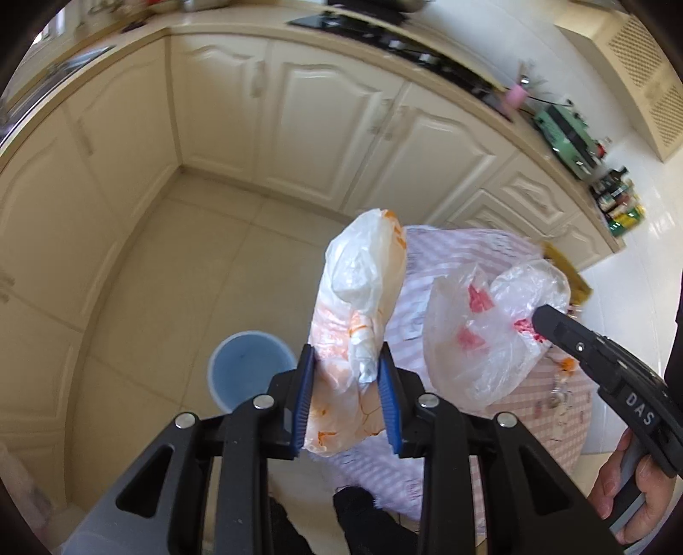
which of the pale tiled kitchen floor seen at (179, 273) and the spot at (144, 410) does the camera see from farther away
The pale tiled kitchen floor seen at (179, 273).
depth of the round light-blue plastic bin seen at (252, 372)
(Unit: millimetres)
825 mm.
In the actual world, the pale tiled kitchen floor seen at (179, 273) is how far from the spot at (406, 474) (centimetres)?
100.3 cm.
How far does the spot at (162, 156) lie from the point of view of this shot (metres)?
0.802 m.
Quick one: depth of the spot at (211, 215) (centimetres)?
102.4 cm.
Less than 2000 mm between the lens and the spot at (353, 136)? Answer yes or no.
Yes.
